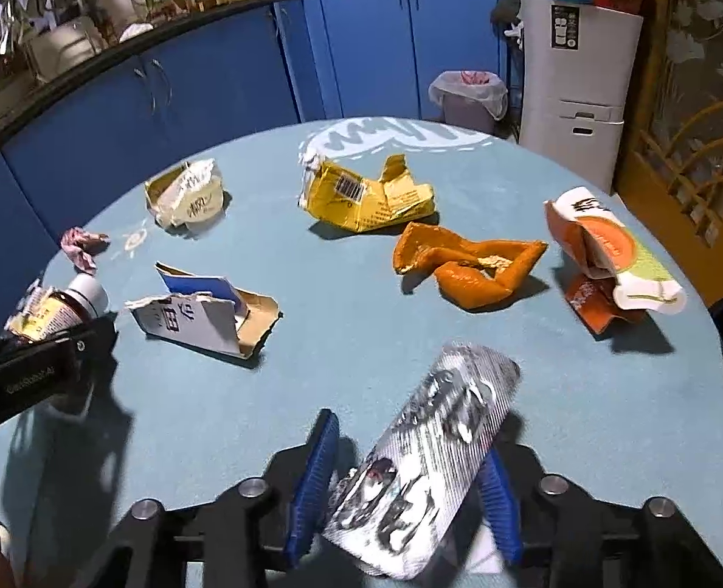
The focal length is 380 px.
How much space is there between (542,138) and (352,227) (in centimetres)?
109.3

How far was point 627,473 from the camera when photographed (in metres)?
0.096

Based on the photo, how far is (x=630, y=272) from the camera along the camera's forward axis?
11.7 cm

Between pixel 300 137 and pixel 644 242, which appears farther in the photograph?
pixel 300 137

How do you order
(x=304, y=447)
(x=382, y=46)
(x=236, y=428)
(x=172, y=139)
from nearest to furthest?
1. (x=304, y=447)
2. (x=236, y=428)
3. (x=172, y=139)
4. (x=382, y=46)

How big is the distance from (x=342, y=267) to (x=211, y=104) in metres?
0.886

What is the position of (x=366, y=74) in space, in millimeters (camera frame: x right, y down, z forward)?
(-3, -1015, 1511)

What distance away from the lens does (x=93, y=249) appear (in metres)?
0.267

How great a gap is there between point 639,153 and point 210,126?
1.298 m

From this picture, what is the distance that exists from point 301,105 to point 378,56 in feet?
1.402

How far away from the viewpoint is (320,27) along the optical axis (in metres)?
1.350

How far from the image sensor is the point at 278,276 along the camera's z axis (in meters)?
0.197

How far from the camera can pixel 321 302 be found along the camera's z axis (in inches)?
7.00

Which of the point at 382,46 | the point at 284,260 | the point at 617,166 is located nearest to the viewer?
the point at 284,260

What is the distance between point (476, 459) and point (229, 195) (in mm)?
258

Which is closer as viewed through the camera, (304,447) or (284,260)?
(304,447)

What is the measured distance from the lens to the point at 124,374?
0.560 ft

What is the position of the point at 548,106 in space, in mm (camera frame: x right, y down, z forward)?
(543, -581, 923)

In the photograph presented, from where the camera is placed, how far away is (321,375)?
150 mm

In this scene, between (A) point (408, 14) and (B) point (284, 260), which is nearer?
(B) point (284, 260)

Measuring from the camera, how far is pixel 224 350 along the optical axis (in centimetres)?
15.8

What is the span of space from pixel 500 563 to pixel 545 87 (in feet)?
3.825

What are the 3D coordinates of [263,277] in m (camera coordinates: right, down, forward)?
(-0.053, -0.009, 0.198)
